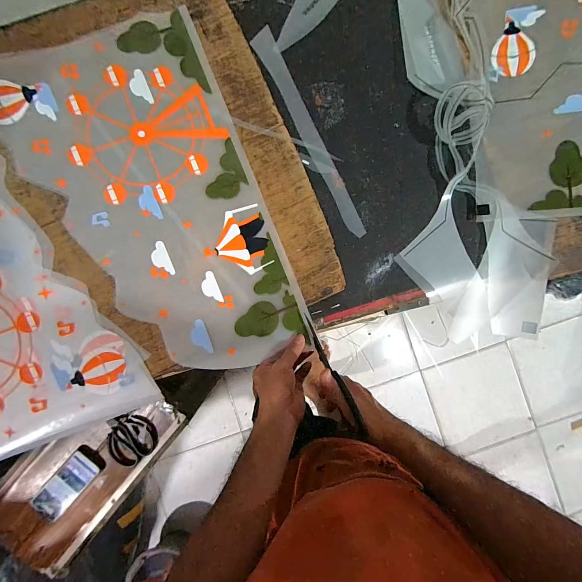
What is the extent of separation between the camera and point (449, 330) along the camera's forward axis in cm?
125.8

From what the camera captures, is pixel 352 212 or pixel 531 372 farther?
pixel 531 372

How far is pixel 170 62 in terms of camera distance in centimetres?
49.0

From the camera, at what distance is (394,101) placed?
19.96 inches

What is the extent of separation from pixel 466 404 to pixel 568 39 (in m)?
1.24

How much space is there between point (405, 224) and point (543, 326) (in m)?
1.22

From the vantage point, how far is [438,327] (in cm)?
125.3

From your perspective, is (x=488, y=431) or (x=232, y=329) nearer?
(x=232, y=329)

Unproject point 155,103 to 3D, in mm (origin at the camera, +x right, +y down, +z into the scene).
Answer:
(-224, -311, 487)

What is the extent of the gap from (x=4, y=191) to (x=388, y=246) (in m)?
0.63

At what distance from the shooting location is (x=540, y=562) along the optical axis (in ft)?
0.90

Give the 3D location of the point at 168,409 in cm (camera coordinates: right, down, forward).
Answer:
(-27.4, 26.6, 65.9)

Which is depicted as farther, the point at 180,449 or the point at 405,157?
the point at 180,449

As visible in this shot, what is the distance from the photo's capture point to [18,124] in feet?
1.53

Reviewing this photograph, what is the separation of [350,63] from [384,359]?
107.7cm

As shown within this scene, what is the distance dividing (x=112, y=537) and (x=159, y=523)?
0.631 ft

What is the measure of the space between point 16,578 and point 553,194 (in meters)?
1.55

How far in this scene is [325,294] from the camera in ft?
1.64

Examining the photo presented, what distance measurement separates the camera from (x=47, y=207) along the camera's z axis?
0.47 meters

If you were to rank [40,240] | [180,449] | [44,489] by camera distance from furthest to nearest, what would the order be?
[180,449]
[44,489]
[40,240]

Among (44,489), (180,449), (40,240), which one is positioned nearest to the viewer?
(40,240)

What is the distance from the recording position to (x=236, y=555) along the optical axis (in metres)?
0.30

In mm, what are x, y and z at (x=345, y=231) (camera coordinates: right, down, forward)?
(94, -104, 510)
